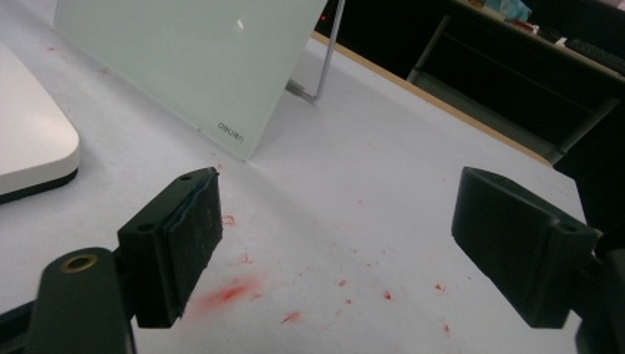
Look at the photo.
[request] Which of the surface at (546, 232) or the surface at (425, 173) is the shorter distance from the camera? Reply in plain English.
[reply] Of the two, the surface at (546, 232) and the surface at (425, 173), the one nearest the camera is the surface at (546, 232).
[request] camera to the surface at (145, 196) distance pls
Reply in plain English.
[reply] Looking through the camera, the surface at (145, 196) is about 7.0 inches away.
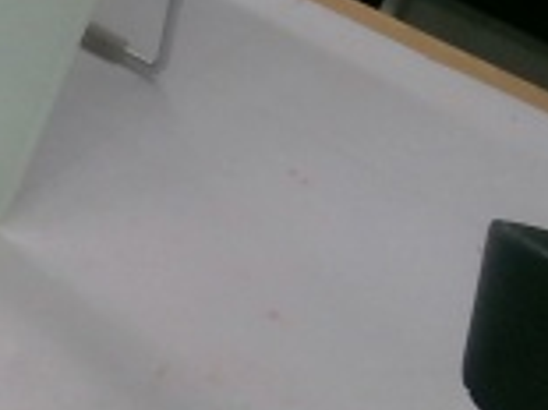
[request] Which of the surface at (401, 263) or the surface at (454, 401) is the shorter distance from the camera? Reply in plain English.
[reply] Of the two, the surface at (401, 263) and the surface at (454, 401), the one nearest the camera is the surface at (454, 401).
[request] camera to the surface at (12, 132) distance pls
Reply in plain English.
[reply] Looking through the camera, the surface at (12, 132) is about 8.2 inches away.
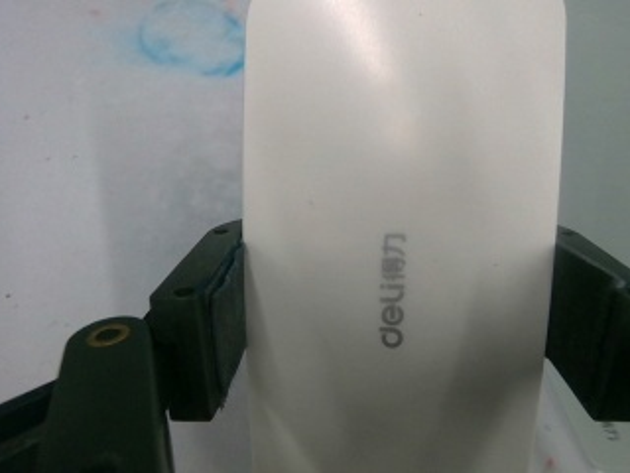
[request] Which of the surface at (453, 442) or the surface at (205, 200) is the shorter distance from the camera? Reply in plain English.
[reply] Of the two, the surface at (453, 442) and the surface at (205, 200), the one nearest the camera is the surface at (453, 442).
[request] camera to the surface at (544, 119) distance pls
Reply in plain English.
[reply] Looking through the camera, the surface at (544, 119) is about 3.2 inches away.
